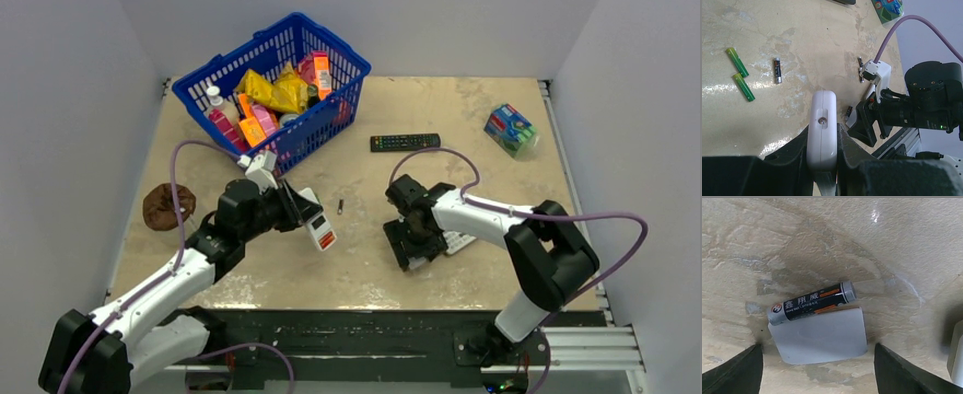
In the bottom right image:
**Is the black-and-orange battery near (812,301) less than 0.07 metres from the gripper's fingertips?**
Yes.

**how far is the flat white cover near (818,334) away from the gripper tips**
Around 17 millimetres.

